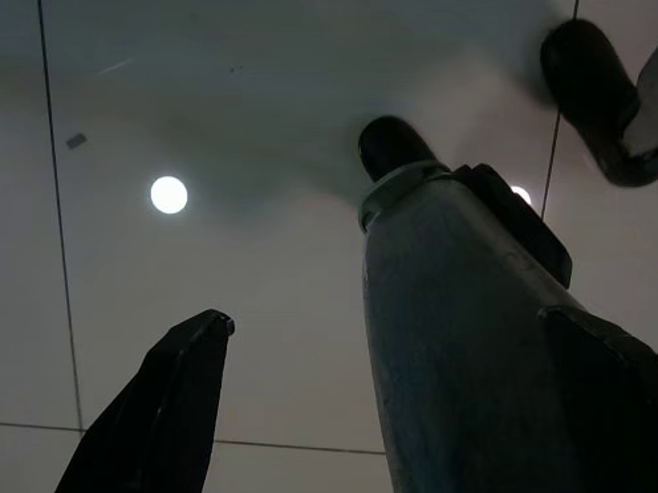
Tell me how much more distant point x=33, y=200 is than point x=488, y=432.

0.517 m.

Tell me how much more distant point x=430, y=354 is than point x=464, y=427.

0.028 m.

Tell me how much more distant point x=441, y=329 is than point x=547, y=308.

0.037 m.

Measure how far point x=464, y=427 and point x=197, y=491 are from each other.

0.055 m.

